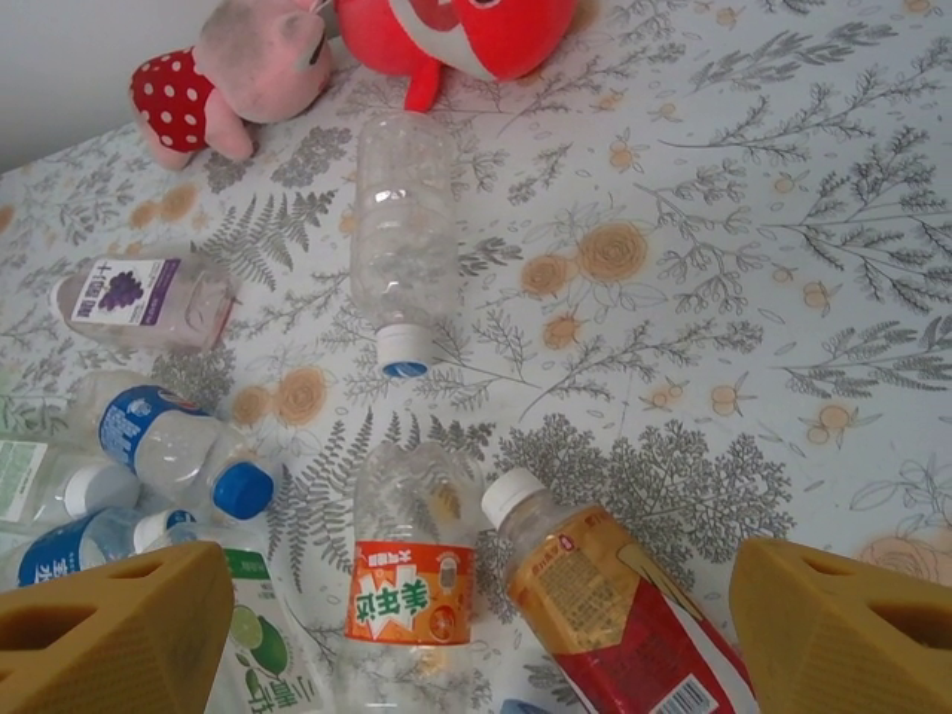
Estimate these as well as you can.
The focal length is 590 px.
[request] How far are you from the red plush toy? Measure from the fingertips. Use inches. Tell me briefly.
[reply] Around 13.9 in, I'd say.
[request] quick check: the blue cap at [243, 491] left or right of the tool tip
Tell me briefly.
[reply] The blue cap at [243, 491]? left.
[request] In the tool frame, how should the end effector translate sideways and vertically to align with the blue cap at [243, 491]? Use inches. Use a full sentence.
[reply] It's 5.3 in left and 5.7 in down in the gripper's frame.
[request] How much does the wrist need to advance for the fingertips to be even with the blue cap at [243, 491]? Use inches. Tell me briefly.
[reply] Roughly 7.7 in ahead of the tips.
